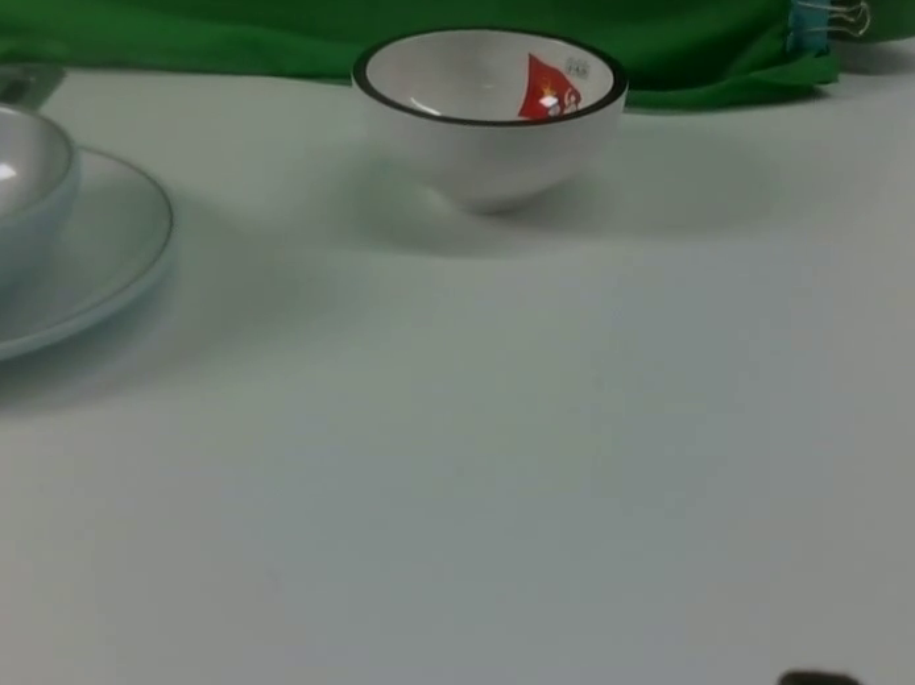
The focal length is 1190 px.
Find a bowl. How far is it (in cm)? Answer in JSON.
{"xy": [491, 99], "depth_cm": 54.5}
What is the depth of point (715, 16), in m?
0.61
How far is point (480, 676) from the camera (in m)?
0.30
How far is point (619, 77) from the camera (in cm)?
49.7
